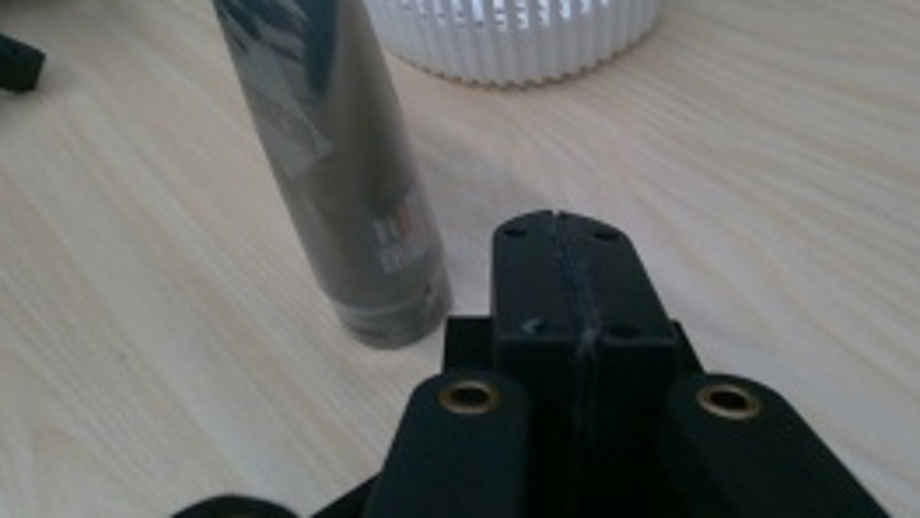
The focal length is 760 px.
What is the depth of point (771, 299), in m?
0.228
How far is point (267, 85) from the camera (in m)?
0.166
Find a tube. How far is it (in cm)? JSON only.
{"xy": [316, 92], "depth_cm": 16.5}
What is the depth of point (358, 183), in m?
0.184
